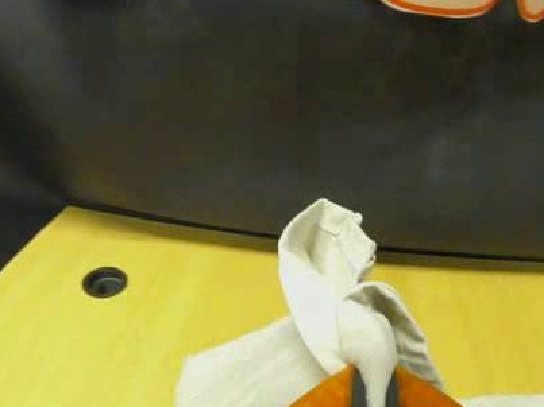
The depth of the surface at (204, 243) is 54.6 centimeters.
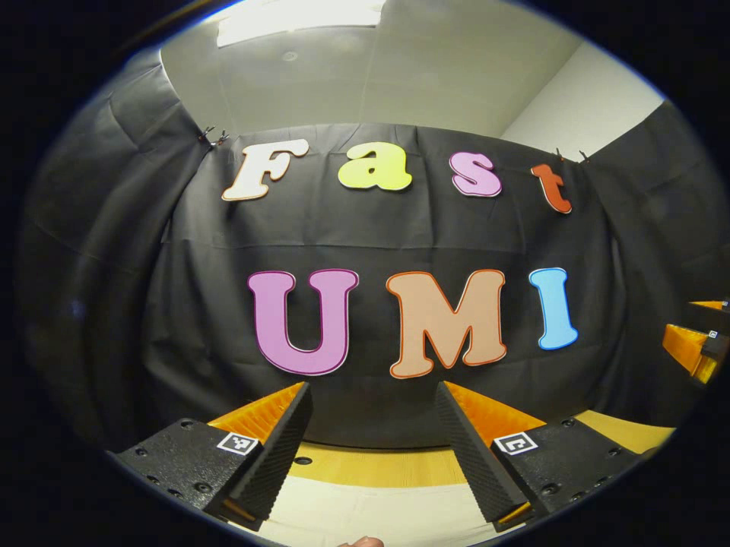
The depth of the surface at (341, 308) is 58.2 centimeters.
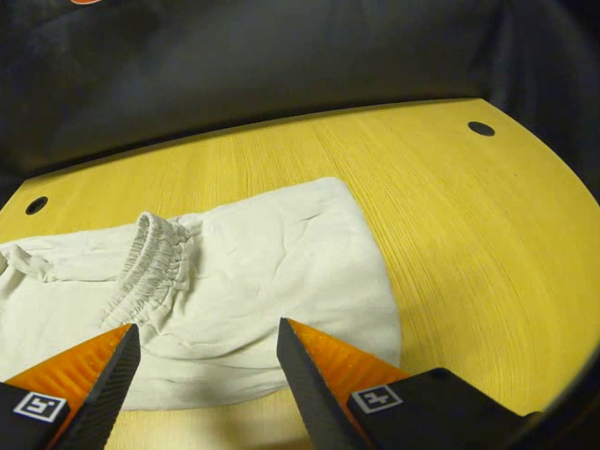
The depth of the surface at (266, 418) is 18.3 centimeters.
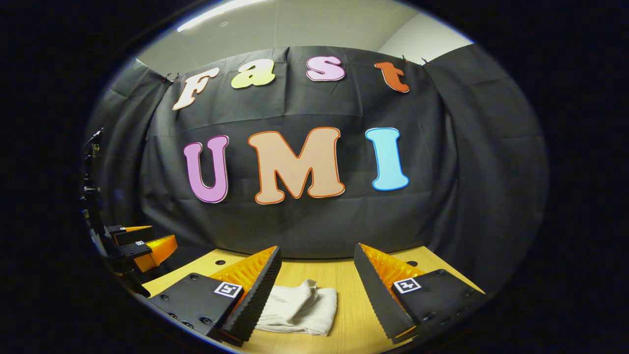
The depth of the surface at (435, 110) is 64.5 centimeters.
